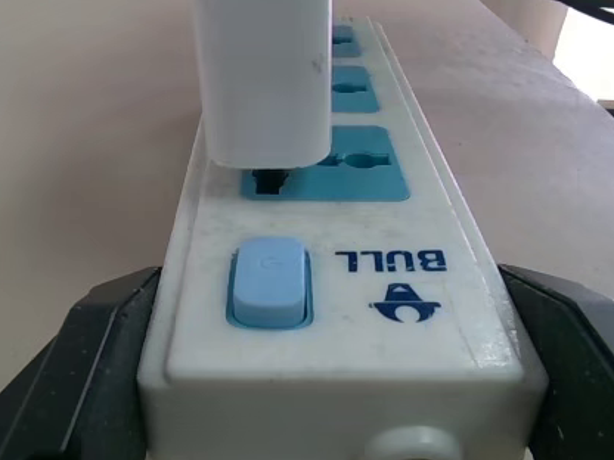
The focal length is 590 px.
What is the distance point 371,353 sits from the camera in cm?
8.2

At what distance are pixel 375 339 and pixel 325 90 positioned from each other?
44mm

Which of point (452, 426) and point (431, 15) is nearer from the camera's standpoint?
point (452, 426)

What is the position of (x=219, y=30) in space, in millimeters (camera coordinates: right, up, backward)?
(-13, 30, -88)

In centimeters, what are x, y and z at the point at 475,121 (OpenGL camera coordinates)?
(6.5, 4.2, -23.1)

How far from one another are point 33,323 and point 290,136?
0.071 metres

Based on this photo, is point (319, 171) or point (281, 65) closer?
point (281, 65)

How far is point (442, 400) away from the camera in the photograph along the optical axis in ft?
0.265

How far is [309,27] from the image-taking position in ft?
0.295

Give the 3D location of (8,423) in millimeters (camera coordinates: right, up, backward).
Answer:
(-33, -21, -60)

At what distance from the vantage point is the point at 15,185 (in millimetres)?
169

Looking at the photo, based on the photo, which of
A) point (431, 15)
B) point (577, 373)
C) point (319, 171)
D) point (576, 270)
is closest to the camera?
point (577, 373)

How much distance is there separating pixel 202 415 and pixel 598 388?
0.051 metres

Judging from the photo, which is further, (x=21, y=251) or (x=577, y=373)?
(x=21, y=251)

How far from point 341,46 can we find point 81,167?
0.314 ft

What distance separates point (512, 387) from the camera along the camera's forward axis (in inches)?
3.13

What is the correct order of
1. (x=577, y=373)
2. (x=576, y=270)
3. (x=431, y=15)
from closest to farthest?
(x=577, y=373)
(x=576, y=270)
(x=431, y=15)

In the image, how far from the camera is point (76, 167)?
0.179 meters

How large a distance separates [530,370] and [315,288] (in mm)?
33

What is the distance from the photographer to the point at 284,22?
8.8 cm

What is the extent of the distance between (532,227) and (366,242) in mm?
88

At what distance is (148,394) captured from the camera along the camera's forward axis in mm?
79

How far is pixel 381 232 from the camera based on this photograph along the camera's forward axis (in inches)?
4.18
